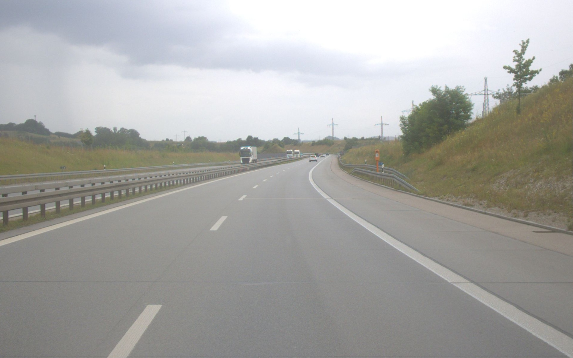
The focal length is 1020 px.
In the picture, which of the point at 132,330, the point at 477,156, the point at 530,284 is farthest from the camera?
the point at 477,156

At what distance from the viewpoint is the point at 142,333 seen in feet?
29.6

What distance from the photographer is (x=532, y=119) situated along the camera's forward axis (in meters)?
58.7

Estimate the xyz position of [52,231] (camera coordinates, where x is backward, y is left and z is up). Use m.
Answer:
(-21.61, 4.90, -1.18)

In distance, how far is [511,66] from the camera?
64.1 meters

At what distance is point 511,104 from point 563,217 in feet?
181

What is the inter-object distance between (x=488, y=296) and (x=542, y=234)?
34.4ft

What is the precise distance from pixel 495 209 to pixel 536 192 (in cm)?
257

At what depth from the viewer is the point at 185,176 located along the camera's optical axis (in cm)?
6044

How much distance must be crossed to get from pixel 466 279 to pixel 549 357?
17.9 feet

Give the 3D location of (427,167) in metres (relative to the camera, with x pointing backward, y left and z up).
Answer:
(-73.88, -10.34, 0.58)

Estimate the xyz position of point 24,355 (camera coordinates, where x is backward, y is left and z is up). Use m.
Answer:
(-7.97, 2.03, -1.39)

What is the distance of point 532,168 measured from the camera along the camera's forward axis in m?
38.0

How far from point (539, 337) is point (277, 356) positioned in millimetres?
2451

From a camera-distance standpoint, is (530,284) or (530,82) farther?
(530,82)

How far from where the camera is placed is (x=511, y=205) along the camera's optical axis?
31.1 meters

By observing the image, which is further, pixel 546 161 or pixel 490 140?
pixel 490 140

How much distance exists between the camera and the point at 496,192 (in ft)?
121

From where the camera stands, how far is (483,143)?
203 ft

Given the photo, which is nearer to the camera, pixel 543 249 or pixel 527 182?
pixel 543 249

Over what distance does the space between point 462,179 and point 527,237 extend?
95.5ft

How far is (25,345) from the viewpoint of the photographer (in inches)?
329

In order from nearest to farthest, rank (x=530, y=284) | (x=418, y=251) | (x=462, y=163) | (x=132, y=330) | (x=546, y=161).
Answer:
(x=132, y=330) → (x=530, y=284) → (x=418, y=251) → (x=546, y=161) → (x=462, y=163)
